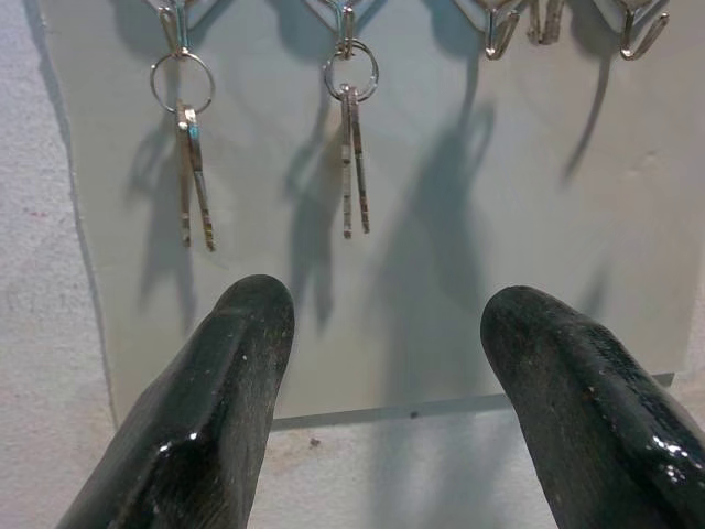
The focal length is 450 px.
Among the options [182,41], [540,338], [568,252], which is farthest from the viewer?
[568,252]

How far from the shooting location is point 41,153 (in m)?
0.175

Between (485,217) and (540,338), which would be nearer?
(540,338)

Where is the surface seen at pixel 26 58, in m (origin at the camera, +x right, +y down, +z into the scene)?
(-0.122, -0.075, 0.165)

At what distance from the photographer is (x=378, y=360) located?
8.57 inches

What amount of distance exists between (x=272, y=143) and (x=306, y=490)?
175 mm

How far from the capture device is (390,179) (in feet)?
0.636

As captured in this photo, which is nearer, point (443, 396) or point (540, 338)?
point (540, 338)

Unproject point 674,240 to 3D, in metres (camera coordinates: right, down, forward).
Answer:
(0.156, -0.011, 0.221)

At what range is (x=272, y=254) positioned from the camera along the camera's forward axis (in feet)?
0.642

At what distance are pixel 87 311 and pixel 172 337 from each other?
37 mm

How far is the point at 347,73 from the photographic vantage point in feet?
0.586

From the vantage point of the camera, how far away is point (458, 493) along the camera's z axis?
9.75 inches

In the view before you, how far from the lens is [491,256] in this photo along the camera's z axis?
8.25 inches

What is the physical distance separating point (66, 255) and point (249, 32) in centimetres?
11.7

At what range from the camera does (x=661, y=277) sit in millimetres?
225

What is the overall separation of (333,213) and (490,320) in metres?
0.109

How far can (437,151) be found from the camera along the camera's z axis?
0.194 meters

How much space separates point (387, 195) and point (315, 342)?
7.5 cm

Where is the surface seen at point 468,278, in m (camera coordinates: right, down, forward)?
(0.052, 0.007, 0.211)

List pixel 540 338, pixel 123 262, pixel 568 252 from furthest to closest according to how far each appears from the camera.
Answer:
pixel 568 252 → pixel 123 262 → pixel 540 338

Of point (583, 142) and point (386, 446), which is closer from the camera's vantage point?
point (583, 142)

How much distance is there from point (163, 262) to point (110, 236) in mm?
23
